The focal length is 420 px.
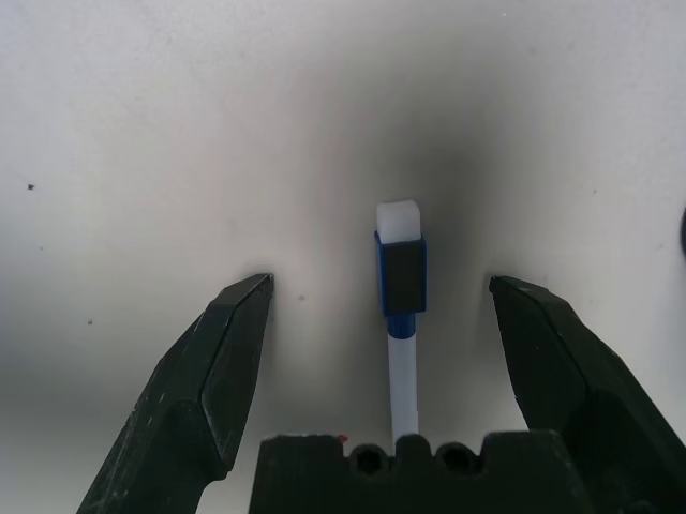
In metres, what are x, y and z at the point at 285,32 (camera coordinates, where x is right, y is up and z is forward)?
(-0.012, 0.050, 0.095)

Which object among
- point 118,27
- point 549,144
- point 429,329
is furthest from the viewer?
point 429,329

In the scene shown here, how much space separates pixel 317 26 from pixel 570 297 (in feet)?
0.362

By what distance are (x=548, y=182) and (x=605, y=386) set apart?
0.060 metres

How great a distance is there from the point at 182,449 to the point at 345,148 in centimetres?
7.6

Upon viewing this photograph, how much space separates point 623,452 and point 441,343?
0.070 metres

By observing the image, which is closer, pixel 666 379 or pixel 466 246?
pixel 466 246

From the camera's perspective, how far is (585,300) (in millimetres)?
137

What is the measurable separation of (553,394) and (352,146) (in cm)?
7.3

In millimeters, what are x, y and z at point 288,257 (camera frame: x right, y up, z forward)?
(-14, -1, 121)

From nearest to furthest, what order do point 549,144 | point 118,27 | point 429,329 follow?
point 118,27, point 549,144, point 429,329

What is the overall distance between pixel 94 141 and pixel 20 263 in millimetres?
43

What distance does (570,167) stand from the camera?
11.5 centimetres

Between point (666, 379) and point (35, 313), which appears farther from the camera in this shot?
point (666, 379)

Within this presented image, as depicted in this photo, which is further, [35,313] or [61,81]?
[35,313]

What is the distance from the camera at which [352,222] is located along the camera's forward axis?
4.63 inches

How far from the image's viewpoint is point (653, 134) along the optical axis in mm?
113

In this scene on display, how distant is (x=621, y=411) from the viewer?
7.3 centimetres

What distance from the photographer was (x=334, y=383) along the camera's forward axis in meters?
0.145

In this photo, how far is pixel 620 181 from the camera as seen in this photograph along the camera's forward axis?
0.118 metres

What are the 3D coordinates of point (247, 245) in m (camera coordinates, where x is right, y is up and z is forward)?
(-0.025, 0.002, 0.118)

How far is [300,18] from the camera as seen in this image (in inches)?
3.69

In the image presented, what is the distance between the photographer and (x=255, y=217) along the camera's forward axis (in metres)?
0.115
